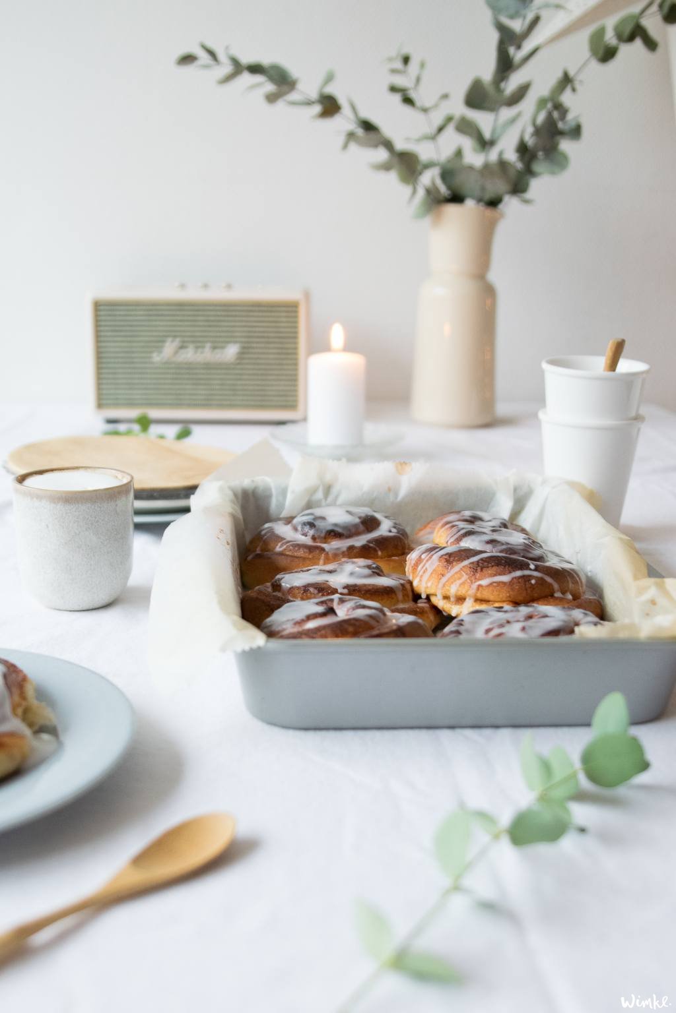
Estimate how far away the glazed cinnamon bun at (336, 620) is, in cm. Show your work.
Edges: (261, 627), (430, 627)
Real size across the line of sight: about 10.9 cm
Size in pixels = 430 - 261 = 169 px
Focal length: about 970 px
Distance = focal length * real size / size in pixels = 970 * 10.9 / 169 = 62.6 cm
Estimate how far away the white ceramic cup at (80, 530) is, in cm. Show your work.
Edges: (72, 467), (72, 612)
Real size across the line of sight: about 11.9 cm
Size in pixels = 612 - 467 = 145 px
Distance = focal length * real size / size in pixels = 970 * 11.9 / 145 = 79.6 cm
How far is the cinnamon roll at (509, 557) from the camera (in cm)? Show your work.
Edges: (407, 577), (574, 565)
Real size across the line of sight: about 12.8 cm
Size in pixels = sqrt((574 - 407)^2 + (577 - 565)^2) = 167 px
Distance = focal length * real size / size in pixels = 970 * 12.8 / 167 = 74.3 cm
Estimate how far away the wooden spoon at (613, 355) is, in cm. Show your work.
Edges: (619, 337), (608, 372)
Real size across the line of sight: about 3.8 cm
Size in pixels = sqrt((619 - 608)^2 + (372 - 337)^2) = 37 px
Distance = focal length * real size / size in pixels = 970 * 3.8 / 37 = 99.6 cm
